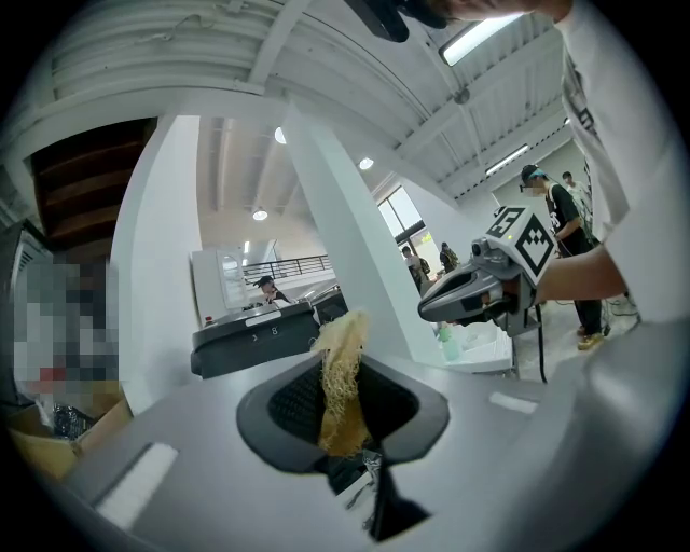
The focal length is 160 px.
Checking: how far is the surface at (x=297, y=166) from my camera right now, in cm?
85.9
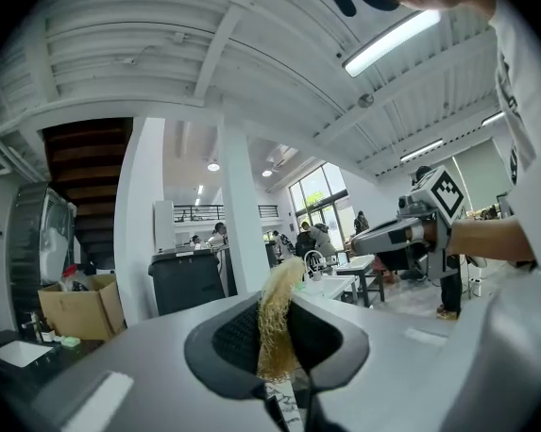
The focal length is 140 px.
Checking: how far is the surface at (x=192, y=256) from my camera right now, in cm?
102.7
